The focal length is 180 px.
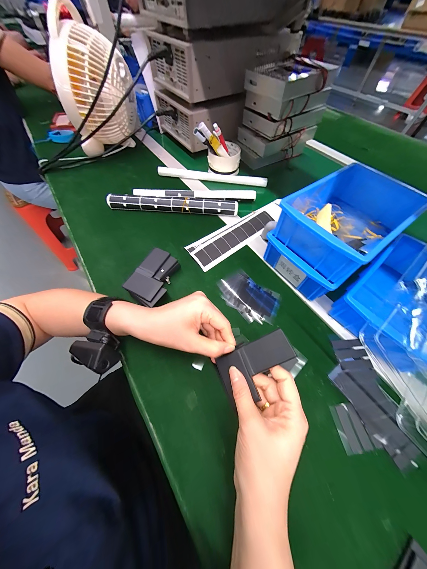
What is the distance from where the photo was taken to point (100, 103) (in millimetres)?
423

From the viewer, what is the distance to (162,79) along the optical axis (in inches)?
20.31

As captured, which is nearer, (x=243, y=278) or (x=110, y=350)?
(x=110, y=350)

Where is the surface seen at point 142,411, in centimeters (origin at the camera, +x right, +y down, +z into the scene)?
(-9.4, 16.8, 23.9)

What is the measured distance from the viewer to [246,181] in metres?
0.493

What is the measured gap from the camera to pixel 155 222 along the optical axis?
41.6cm

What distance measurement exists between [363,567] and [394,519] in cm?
5.6

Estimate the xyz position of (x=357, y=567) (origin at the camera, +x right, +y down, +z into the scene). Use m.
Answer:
(0.142, 0.279, 0.178)

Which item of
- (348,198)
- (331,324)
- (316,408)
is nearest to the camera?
(316,408)

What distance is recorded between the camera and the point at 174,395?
246 mm

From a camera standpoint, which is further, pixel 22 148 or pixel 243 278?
pixel 22 148

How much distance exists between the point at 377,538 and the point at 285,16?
0.914 m

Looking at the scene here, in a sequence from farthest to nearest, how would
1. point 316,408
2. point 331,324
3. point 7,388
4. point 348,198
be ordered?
point 348,198 → point 331,324 → point 316,408 → point 7,388

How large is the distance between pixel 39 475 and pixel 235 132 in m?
0.805

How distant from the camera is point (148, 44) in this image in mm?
486

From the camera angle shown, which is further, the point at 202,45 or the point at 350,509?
the point at 202,45

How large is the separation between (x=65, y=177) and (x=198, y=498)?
0.725 metres

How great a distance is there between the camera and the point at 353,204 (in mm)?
355

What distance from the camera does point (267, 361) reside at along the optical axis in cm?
20.5

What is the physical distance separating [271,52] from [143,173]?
462mm

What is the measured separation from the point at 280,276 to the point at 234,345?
0.585ft

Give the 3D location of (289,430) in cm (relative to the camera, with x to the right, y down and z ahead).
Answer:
(7.0, 13.3, 16.5)

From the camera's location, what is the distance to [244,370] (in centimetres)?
21.6
